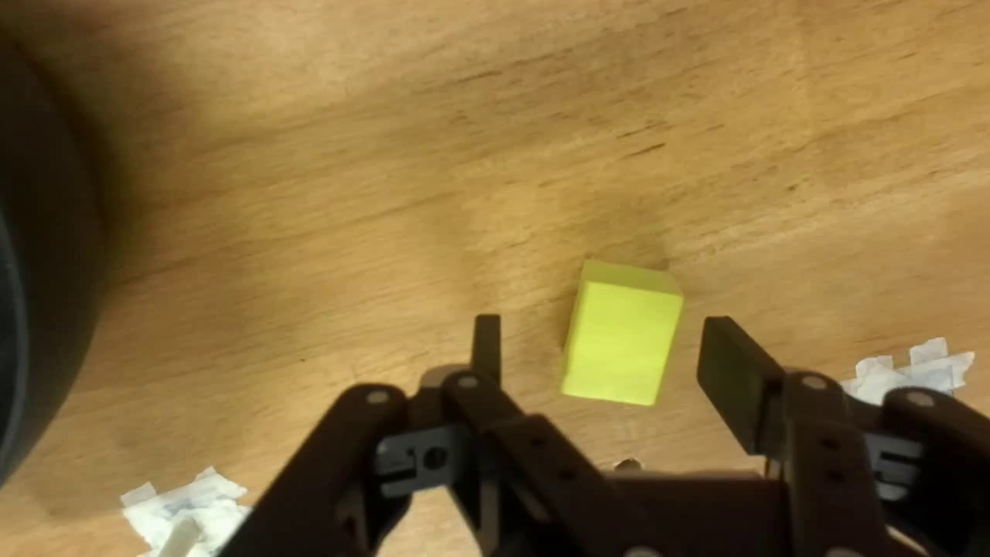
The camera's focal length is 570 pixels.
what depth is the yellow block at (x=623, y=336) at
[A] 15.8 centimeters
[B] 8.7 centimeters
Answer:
A
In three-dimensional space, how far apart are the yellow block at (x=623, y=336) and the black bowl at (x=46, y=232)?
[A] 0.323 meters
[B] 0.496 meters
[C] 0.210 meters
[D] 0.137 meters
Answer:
D
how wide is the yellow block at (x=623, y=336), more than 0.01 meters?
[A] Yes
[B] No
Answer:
A
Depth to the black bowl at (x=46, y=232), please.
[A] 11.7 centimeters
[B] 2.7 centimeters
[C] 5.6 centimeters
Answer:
A
